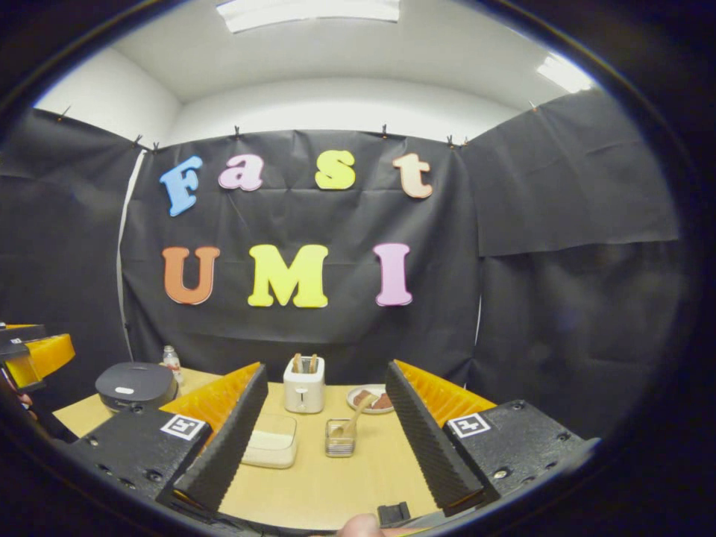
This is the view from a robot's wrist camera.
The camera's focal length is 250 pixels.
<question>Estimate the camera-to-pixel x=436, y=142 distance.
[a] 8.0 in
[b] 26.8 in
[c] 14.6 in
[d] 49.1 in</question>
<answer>d</answer>
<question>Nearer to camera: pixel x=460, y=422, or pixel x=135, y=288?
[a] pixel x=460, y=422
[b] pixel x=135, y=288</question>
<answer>a</answer>
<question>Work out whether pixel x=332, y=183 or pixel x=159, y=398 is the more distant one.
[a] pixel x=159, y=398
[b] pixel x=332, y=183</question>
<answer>b</answer>
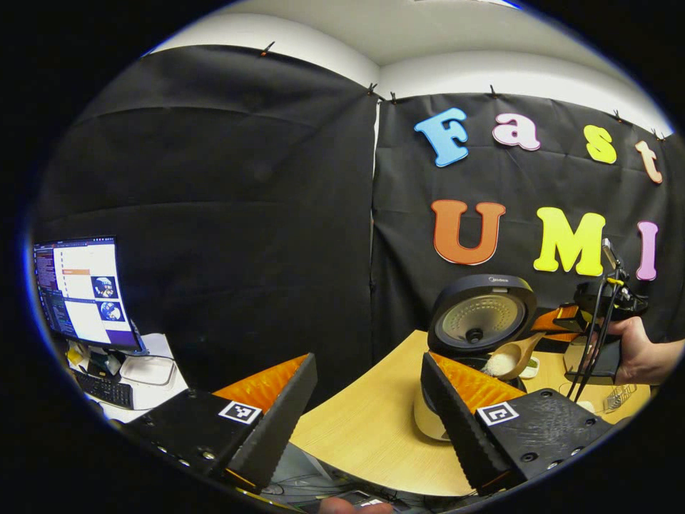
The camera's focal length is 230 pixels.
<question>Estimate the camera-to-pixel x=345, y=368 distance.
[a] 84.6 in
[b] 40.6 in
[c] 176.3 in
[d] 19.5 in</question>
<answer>b</answer>
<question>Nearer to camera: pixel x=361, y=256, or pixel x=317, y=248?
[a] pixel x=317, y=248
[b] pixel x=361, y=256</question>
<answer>a</answer>
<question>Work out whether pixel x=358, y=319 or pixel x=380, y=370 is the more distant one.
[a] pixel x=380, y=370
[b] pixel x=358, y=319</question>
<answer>b</answer>
